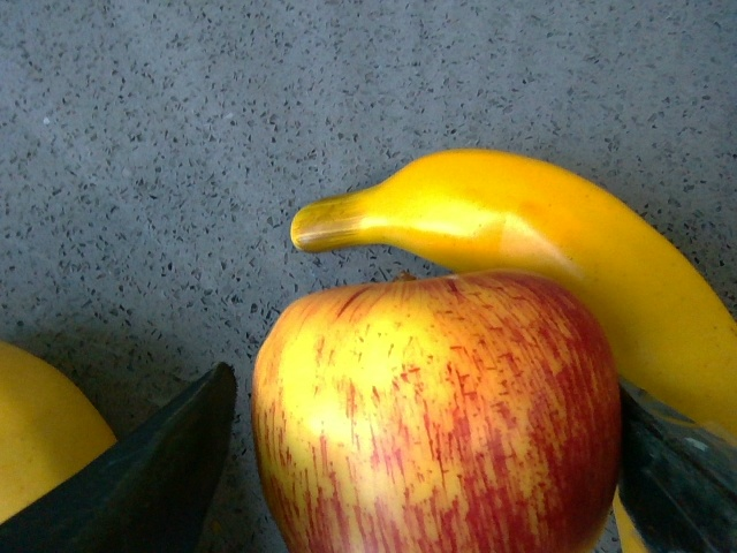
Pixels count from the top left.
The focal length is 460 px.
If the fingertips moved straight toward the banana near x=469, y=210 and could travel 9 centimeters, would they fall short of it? Nope
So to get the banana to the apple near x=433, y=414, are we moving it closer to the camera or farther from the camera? Closer
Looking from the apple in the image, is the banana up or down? Up
